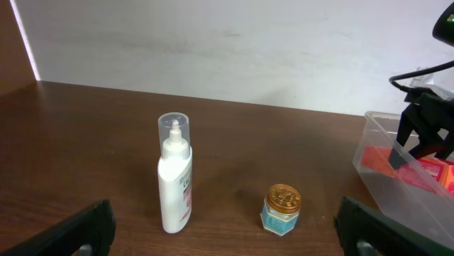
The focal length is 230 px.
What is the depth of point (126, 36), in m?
0.576
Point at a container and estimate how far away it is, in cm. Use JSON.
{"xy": [415, 202], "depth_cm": 27.7}
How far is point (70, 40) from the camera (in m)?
0.592
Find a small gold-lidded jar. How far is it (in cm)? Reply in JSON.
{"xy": [279, 213], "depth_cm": 26.3}
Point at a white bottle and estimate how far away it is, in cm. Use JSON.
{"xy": [175, 161], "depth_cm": 22.6}
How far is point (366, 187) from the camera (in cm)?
37.5
